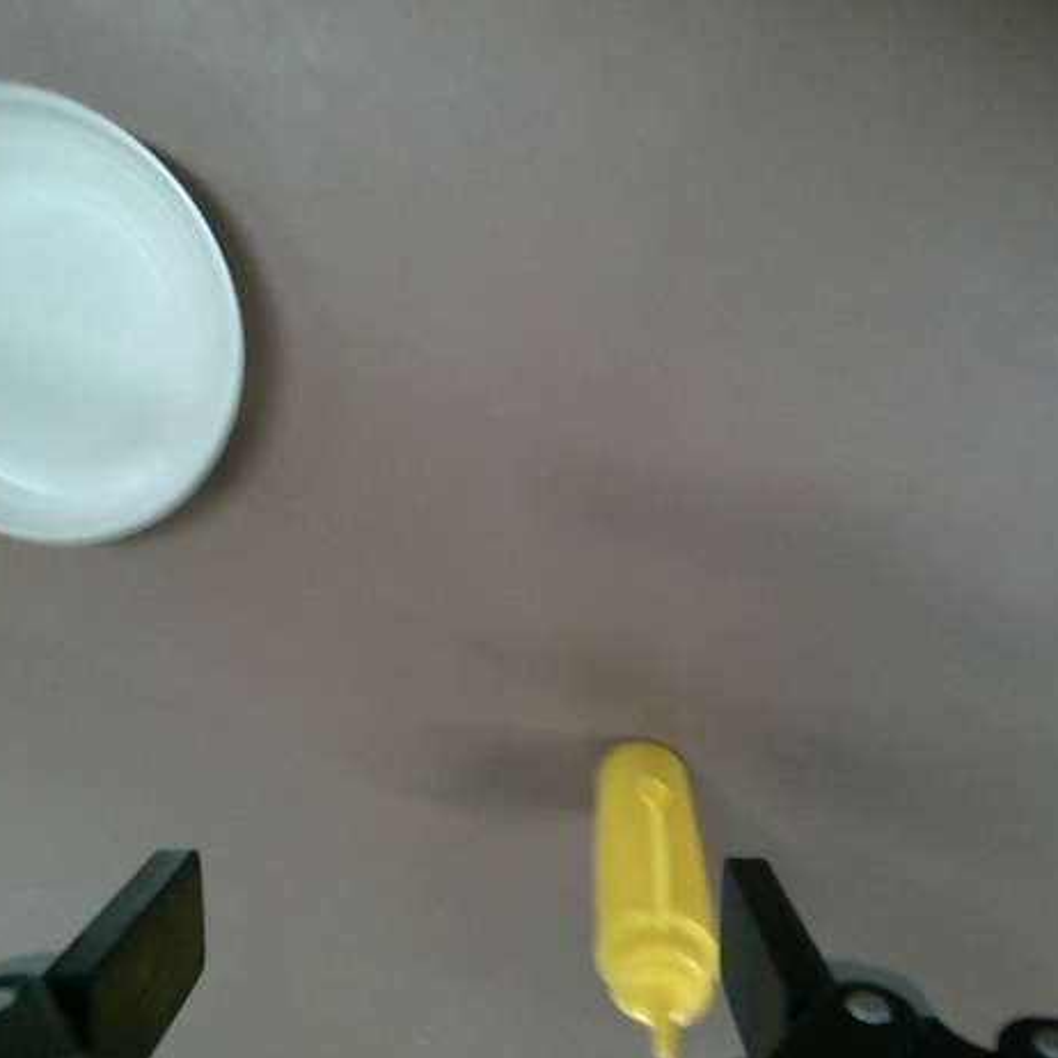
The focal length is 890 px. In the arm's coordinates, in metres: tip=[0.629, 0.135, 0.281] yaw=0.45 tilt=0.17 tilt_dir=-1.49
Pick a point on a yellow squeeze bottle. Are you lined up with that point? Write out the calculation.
Yellow squeeze bottle: at (656, 951)
Spot straight below the gripper: (536, 517)
Error right in the image ≈ 0.051 m
Error up in the image ≈ -0.133 m
Image right, in the arm's axes = (cos(yaw), sin(yaw)) = (cos(0.45), sin(0.45)) = (0.900, 0.435)
Image up, in the arm's axes = (-sin(yaw), cos(yaw)) = (-0.435, 0.900)
Move = error right * image right + error up * image up = 0.051 * (0.900, 0.435) + (-0.133) * (-0.435, 0.900) = (0.104, -0.098) m
Target = tip + move = (0.629, 0.135) + (0.104, -0.098) = (0.733, 0.037) m
Distance to move = sqrt(0.104^2 + (-0.098)^2) = 0.143 m
Lined up (within 0.02 m)? 0.143 >= 0.02, so no
